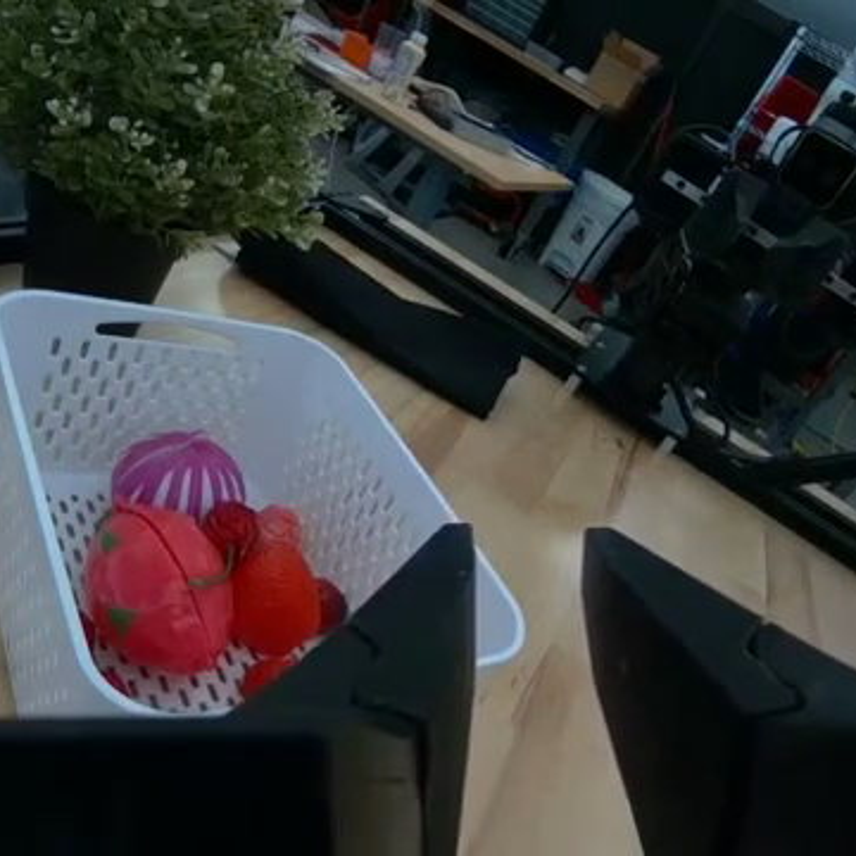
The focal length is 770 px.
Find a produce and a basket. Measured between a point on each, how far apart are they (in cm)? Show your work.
Produce: pixel (155, 578), depth ≈ 25.9 cm
Basket: pixel (246, 381), depth ≈ 35.9 cm
Offset across the image ≈ 7.4 cm
Depth offset = 35.9 - 25.9 = 10.0 cm
Total distance = √(offset across the image² + depth offset²) = √(7.4² + 10.0²) = 12.4 cm
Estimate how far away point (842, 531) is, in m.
0.740
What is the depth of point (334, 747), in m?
0.035
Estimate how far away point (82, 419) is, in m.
0.325
